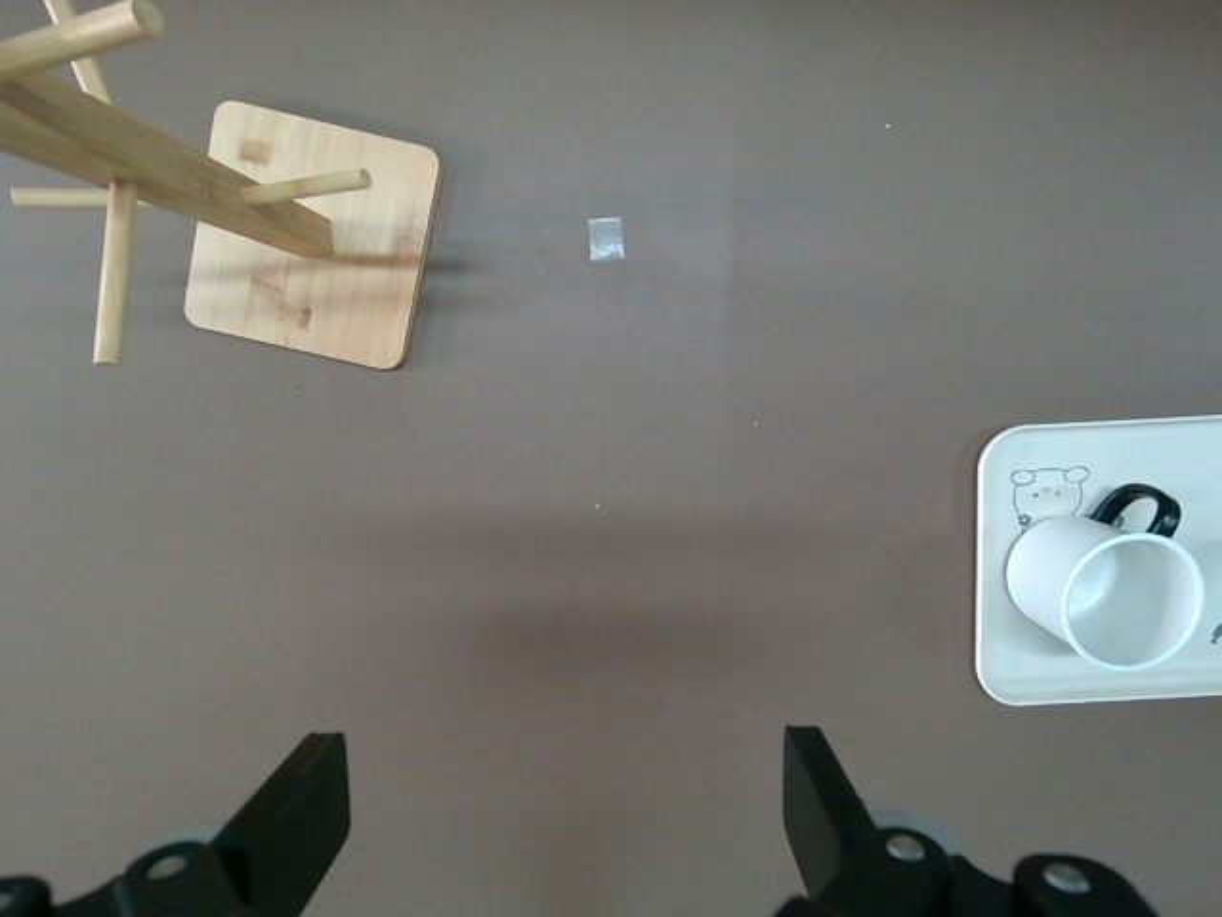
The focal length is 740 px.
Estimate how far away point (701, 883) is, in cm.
59.7
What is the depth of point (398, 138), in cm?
52.3
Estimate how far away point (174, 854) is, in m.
0.10
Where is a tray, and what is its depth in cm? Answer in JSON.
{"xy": [1054, 469], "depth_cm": 55.4}
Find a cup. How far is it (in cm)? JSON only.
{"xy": [1110, 591], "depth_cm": 54.8}
